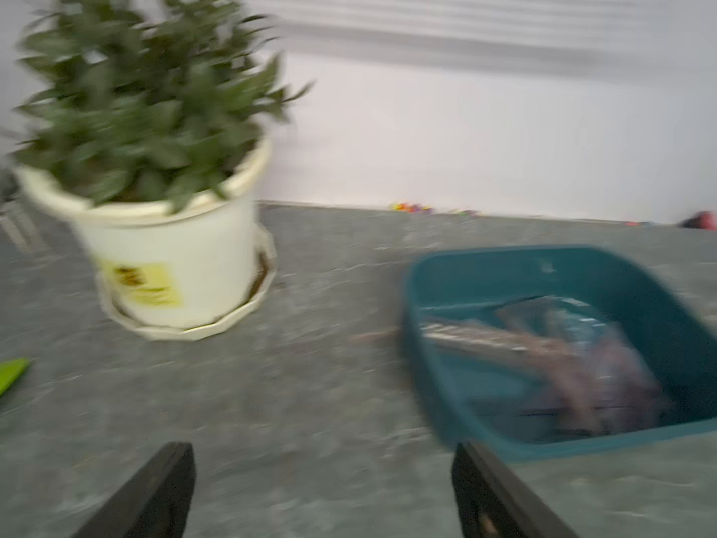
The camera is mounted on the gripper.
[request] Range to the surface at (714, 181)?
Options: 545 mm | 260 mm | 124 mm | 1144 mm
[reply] 545 mm
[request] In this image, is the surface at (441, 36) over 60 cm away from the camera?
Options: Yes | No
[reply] No
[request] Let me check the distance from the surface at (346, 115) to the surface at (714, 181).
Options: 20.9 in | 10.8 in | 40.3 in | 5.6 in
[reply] 20.9 in
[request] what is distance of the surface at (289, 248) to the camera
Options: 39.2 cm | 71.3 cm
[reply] 39.2 cm
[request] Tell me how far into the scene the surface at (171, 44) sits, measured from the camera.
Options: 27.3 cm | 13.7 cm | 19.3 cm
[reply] 19.3 cm
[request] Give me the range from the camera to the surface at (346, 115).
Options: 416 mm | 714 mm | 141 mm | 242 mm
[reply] 416 mm
